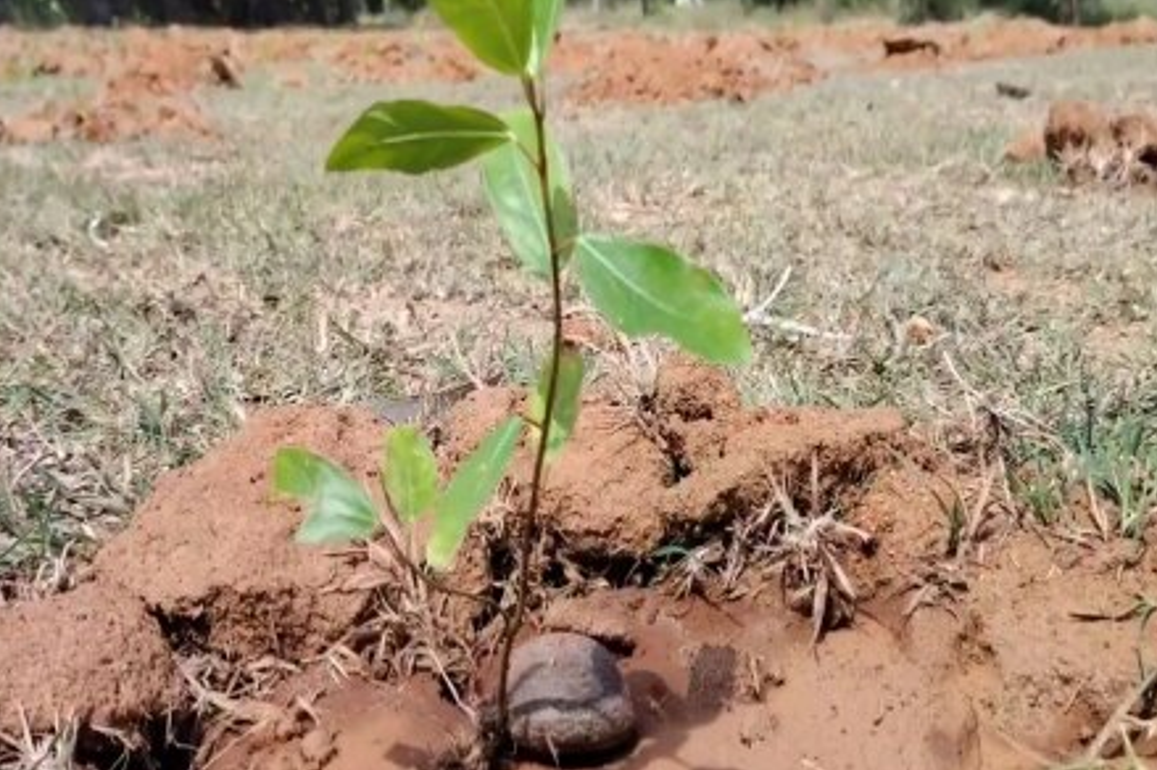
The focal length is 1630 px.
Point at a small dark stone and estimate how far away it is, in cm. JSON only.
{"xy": [567, 700], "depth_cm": 77.6}
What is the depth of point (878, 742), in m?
0.801
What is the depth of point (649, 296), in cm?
63.6
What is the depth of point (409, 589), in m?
0.852
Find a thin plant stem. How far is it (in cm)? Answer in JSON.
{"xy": [538, 428], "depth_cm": 76.3}
